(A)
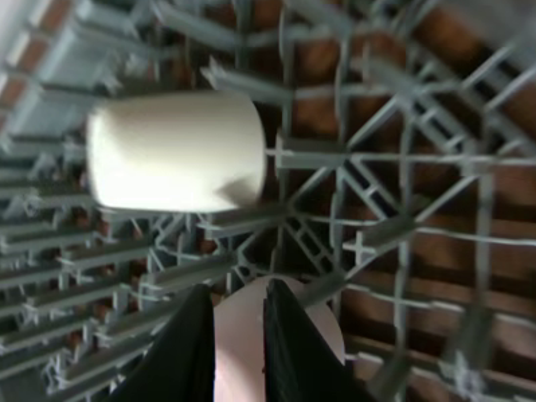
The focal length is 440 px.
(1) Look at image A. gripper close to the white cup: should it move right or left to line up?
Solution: left
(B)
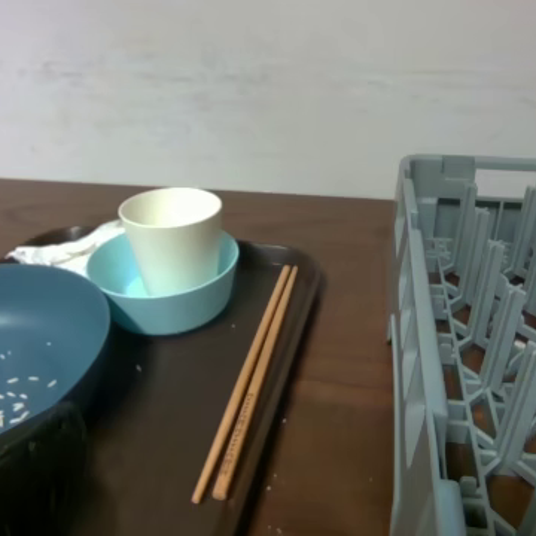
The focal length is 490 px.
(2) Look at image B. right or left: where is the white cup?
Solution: left
